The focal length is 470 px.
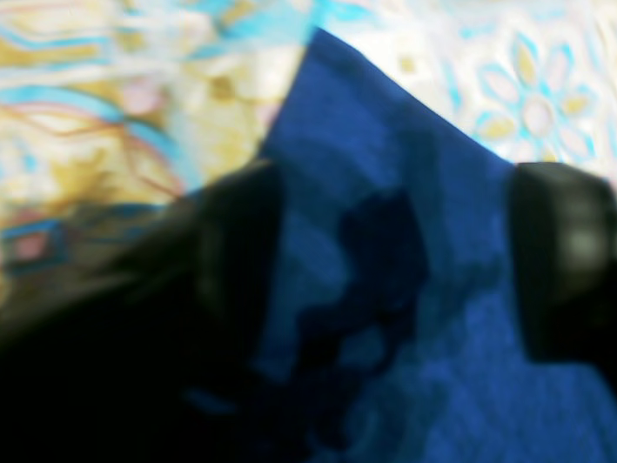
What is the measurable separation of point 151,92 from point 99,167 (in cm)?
2.7

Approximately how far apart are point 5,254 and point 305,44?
4.22 inches

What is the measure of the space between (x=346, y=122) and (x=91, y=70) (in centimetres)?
7.5

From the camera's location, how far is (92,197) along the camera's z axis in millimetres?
150

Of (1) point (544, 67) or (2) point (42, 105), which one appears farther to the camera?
(1) point (544, 67)

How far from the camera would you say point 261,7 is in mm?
165

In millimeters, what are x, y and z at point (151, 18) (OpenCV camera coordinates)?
(-47, -66, 158)

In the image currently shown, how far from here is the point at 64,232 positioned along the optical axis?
5.82 inches

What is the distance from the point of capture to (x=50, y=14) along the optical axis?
0.504 feet

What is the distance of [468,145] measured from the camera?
16.3 cm

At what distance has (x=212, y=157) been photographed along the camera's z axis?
15.6 cm

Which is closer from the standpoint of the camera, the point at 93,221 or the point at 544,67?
the point at 93,221

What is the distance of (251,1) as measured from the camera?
16.5 centimetres

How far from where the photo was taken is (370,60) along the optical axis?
17.0 centimetres

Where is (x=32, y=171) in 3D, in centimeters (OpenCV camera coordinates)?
(-7.4, -1.6, 14.8)

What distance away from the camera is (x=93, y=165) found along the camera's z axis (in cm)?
15.1

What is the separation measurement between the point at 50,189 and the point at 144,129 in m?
0.03

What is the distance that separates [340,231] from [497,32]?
0.362ft

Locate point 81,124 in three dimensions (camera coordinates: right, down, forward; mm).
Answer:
(-63, -31, 152)

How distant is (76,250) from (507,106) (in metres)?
0.16
